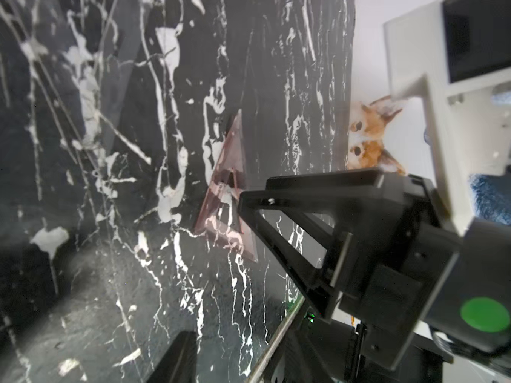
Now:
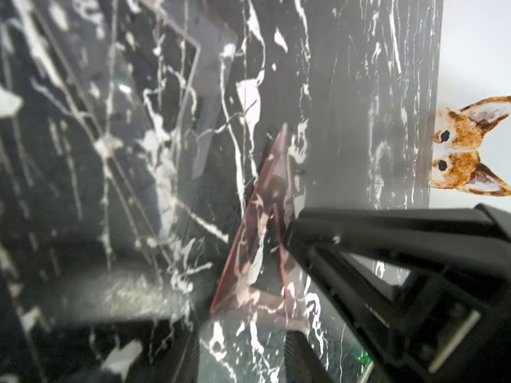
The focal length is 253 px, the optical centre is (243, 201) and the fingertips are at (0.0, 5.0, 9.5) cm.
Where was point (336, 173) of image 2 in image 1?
[255, 133]
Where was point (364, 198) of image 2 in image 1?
[282, 161]
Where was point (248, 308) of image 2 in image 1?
[170, 227]
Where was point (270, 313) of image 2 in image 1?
[192, 237]
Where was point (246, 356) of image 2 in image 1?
[170, 270]
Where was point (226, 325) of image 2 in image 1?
[150, 237]
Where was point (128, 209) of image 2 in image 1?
[53, 109]
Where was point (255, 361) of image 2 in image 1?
[180, 277]
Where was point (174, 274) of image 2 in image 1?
[98, 178]
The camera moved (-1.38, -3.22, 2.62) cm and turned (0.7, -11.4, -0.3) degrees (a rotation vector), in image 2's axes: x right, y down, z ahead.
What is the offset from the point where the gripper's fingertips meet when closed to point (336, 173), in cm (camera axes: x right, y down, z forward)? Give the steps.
Same point in image 1: (255, 133)
Lens distortion: small
With the camera's turn undone = (255, 133) rotated by (-0.7, 11.4, 0.3) degrees = (307, 135)
Parallax in y = 135 − 173 = -38 px
Pixels from centre = 135 − 201 = -66 px
Depth = (focal length × move down − pixels from centre × move ahead) ÷ parallax = (253 × (-3.22) − (-66) × 2.62) ÷ (-38) = (-814.66 − (-172.92)) ÷ (-38) = -641.74 ÷ (-38) = 16.9 cm
Right of the camera ≈ 6.3 cm
Down from the camera ≈ -1.7 cm
Offset = (right, down, depth) − fingertips = (6.3, -1.7, 16.9) − (0.0, 5.0, 9.5) = (6.3, -6.7, 7.4) cm
Would the fingertips close on that exact spot? no
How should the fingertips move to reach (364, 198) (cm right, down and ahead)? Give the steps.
Same point in image 1: (282, 161)
Lens distortion: small, but non-square pixels can throw off triangulation
Depth ≈ 21.3 cm
Right of the camera = (x − centre x) × depth ÷ focal length = (364 − 243) × 21.3 ÷ 253 = 10.2 cm
Down from the camera = (y − centre y) × depth ÷ focal length = (198 − 201) × 21.3 ÷ 253 = -0.3 cm
Offset = (right, down, depth) − fingertips = (10.2, -0.3, 21.3) − (0.0, 5.0, 9.5) = (10.2, -5.3, 11.8) cm
Would the fingertips close on that exact spot? no
